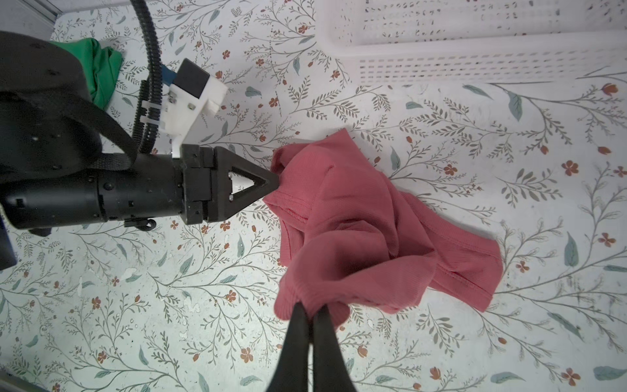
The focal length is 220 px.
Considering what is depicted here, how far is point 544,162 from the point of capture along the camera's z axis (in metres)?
0.264

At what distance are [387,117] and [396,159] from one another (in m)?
0.060

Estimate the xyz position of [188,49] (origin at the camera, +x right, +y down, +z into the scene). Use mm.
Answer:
(-240, -258, 426)

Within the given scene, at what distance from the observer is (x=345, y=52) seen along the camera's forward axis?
0.231 meters

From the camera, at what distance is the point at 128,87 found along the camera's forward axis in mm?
441

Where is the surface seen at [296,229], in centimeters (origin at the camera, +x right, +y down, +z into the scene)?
(-2.0, 4.8, 29.4)

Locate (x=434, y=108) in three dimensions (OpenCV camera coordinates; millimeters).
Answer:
(171, -107, 305)

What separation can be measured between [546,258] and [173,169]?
0.402 meters

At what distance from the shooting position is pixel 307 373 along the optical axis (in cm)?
6.4

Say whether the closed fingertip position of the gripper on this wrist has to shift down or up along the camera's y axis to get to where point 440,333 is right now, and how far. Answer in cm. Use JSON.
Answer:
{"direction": "down", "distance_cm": 10.5}

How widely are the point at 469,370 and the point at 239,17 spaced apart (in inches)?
23.94

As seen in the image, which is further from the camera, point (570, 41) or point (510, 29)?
point (510, 29)

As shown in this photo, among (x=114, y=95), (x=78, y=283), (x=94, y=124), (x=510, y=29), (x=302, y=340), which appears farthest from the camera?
(x=114, y=95)

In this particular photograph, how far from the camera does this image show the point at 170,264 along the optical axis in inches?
13.59

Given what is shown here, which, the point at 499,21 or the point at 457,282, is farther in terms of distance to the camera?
the point at 499,21

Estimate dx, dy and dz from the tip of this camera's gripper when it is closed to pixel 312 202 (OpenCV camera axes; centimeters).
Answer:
(0.2, -3.8, 16.8)

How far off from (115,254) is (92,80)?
0.318 metres

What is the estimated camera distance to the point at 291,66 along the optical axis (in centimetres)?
36.8

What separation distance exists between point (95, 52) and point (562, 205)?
78.1 cm

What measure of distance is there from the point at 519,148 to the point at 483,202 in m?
0.079

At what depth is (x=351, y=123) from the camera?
1.070 feet

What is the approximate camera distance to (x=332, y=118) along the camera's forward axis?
33.4cm

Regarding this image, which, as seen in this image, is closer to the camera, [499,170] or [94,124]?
[94,124]

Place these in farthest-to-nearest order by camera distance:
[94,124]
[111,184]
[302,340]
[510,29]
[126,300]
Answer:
[126,300], [510,29], [111,184], [94,124], [302,340]

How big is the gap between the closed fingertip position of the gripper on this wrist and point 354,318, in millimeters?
214

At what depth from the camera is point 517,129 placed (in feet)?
0.912

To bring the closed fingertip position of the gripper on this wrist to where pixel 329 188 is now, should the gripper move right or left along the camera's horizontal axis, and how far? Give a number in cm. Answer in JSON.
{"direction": "right", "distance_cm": 2.1}
